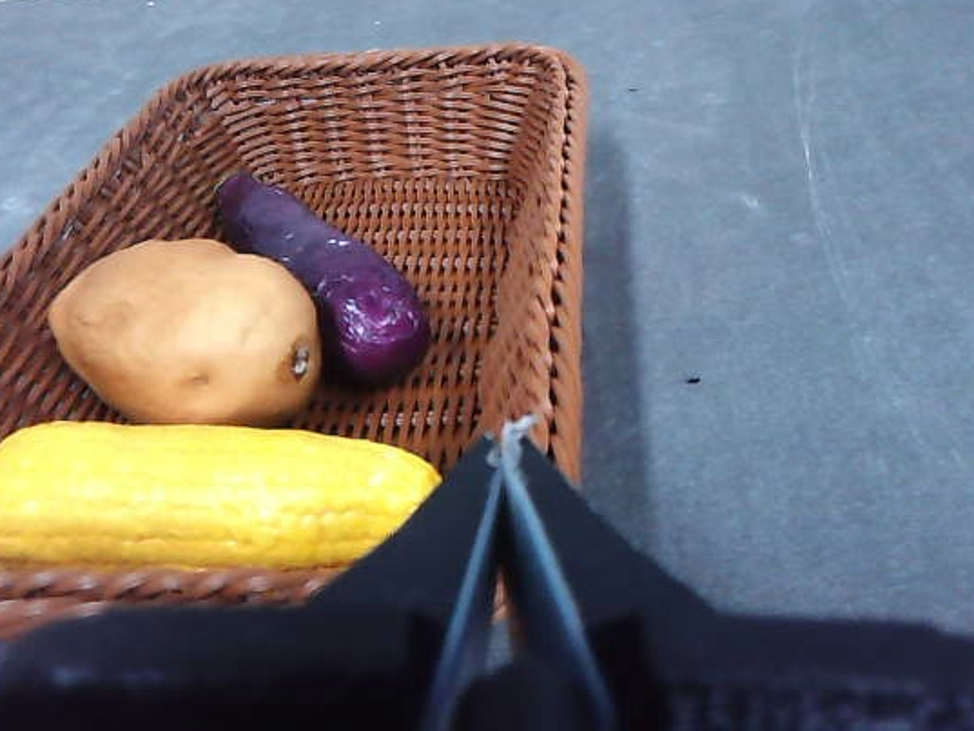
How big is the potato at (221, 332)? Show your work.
True size ≈ 8.0 cm
Endpoints: (53, 332), (316, 332)
Size in pixels = 316 - 53 = 263 px
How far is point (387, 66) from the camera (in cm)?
36.6
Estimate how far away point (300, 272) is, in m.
0.27
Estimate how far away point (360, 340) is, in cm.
25.7
